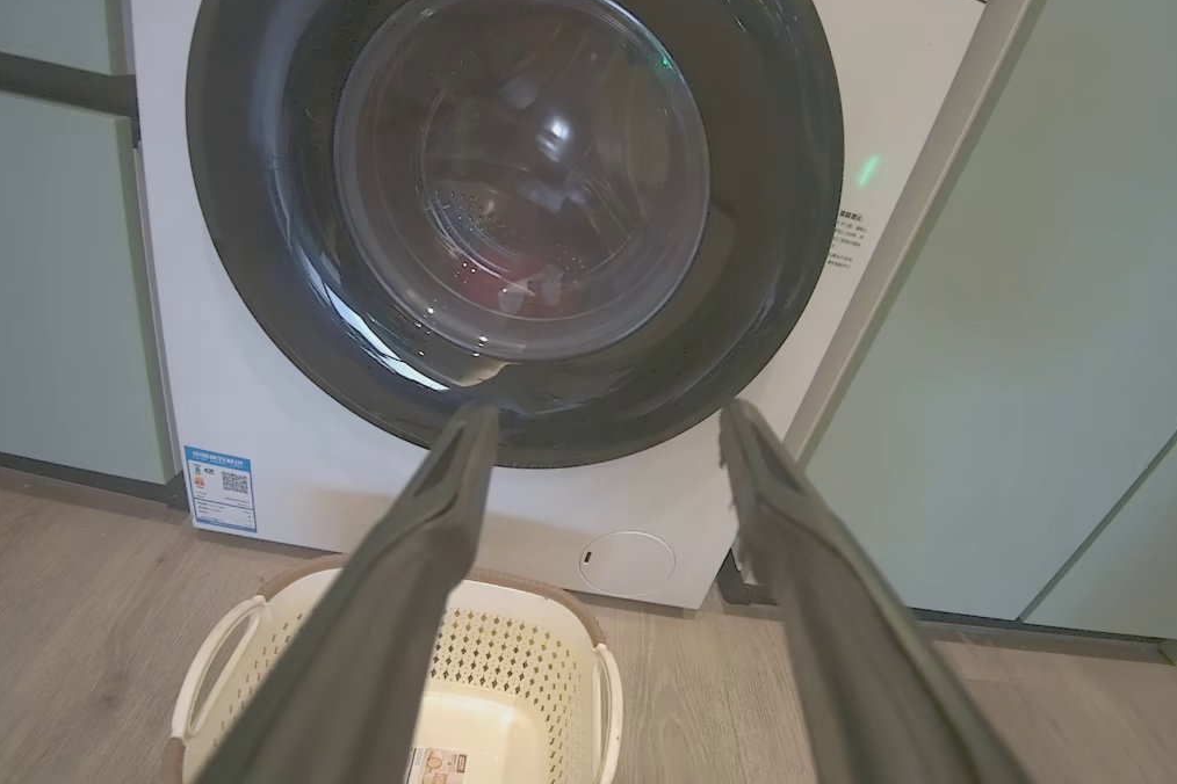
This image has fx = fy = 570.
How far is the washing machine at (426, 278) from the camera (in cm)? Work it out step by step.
Physical size: about 61.3 cm
Endpoints: (153, 278), (858, 278)
Size in pixels = 858 - 153 = 705 px
Distance = focal length * physical size / size in pixels = 570 * 61.3 / 705 = 49.6 cm
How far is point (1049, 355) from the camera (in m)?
0.554
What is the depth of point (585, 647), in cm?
51.0
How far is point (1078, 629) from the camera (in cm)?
78.9
